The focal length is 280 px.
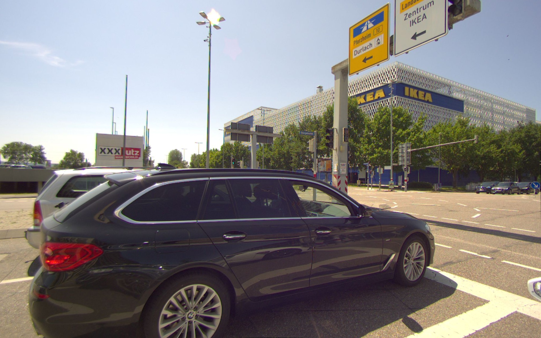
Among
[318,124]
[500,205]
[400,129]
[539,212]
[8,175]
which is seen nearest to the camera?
[539,212]

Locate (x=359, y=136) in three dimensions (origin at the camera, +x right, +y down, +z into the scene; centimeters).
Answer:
(1814, -698, 5808)

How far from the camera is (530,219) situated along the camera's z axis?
9.19m

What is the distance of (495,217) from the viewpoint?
939cm

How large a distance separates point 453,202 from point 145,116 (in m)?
43.0

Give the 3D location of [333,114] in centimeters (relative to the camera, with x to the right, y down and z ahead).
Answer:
(251, -225, 1149)

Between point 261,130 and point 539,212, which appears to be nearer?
point 539,212

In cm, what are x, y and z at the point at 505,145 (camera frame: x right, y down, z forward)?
(4666, -493, 5549)

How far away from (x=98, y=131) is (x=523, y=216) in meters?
37.3

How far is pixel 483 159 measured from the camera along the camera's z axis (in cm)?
5546

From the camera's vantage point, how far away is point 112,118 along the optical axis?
184 ft

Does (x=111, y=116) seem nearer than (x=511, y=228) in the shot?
No

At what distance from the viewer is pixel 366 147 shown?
53201 millimetres

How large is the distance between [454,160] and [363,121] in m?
20.1

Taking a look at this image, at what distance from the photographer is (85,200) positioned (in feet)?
6.89

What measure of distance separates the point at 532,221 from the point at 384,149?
4267cm

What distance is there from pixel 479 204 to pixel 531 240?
868 centimetres

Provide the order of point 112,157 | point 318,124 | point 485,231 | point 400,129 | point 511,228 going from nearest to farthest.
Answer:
point 485,231
point 511,228
point 112,157
point 400,129
point 318,124

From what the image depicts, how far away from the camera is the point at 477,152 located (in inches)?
2094

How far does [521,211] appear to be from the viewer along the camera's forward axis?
11511 mm

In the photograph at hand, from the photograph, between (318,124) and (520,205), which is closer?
(520,205)

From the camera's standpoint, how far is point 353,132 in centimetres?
6871

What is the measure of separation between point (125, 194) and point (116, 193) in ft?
0.25
